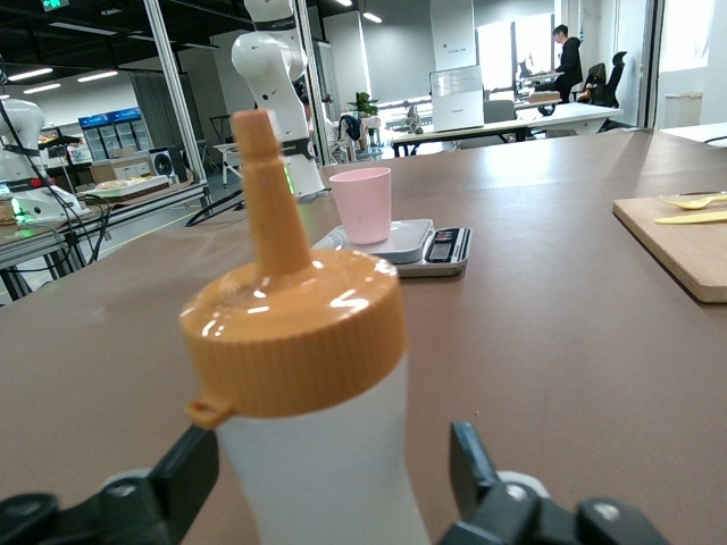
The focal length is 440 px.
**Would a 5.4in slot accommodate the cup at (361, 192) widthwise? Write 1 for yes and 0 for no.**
1

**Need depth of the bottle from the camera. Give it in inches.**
3.4

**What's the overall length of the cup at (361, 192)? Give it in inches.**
3.8

